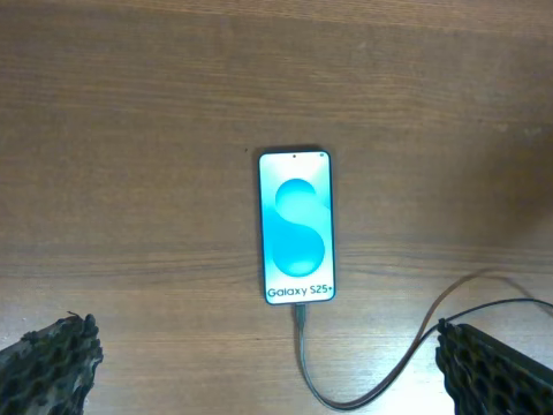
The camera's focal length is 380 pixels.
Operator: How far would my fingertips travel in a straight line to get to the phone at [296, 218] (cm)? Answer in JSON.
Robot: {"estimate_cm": 29.5}
